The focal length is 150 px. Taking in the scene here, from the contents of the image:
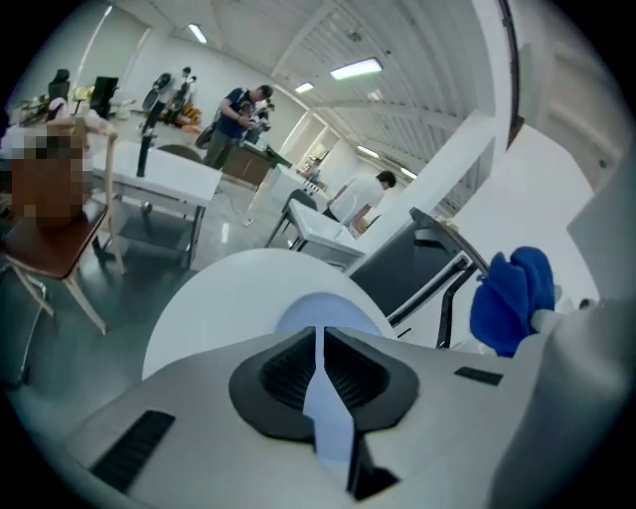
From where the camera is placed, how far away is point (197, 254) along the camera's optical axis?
1126 millimetres

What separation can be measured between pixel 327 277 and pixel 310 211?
3.247ft

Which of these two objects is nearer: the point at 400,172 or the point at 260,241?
the point at 260,241

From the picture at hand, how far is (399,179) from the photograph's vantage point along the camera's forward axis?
4.099 metres

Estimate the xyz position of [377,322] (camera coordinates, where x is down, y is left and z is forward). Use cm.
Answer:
(18.6, -15.8, 36.8)

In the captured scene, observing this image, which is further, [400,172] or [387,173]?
[400,172]

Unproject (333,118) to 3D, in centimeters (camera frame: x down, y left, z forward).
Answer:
(-456.8, -51.8, 406.5)

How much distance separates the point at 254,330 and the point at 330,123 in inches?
238.59

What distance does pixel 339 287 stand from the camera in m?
0.374

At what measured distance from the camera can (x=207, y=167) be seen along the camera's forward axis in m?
0.725

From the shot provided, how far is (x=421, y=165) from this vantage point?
9.769 feet

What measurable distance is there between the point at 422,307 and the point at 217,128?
252.7cm

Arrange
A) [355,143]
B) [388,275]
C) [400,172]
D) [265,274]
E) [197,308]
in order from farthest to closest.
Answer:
1. [355,143]
2. [400,172]
3. [388,275]
4. [265,274]
5. [197,308]

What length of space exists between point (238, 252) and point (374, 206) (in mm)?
1688

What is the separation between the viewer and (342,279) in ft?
1.345

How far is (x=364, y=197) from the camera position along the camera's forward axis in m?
1.721

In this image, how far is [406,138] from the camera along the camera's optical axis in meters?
2.613
